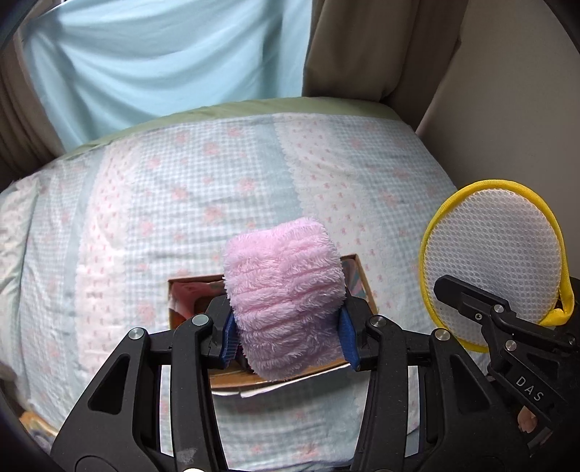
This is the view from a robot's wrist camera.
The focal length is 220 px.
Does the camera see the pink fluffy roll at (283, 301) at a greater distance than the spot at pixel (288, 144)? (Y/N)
N
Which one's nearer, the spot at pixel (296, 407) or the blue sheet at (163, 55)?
It looks like the spot at pixel (296, 407) is nearer.
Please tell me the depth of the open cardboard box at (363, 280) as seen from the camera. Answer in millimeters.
That's 345 mm.
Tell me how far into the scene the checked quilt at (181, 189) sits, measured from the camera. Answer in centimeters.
The checked quilt at (181, 189) sits about 50.1 cm away.
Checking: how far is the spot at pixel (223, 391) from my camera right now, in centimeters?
I'd estimate 23.9 cm.
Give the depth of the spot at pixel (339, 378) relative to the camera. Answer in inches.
Maybe 13.2 in.
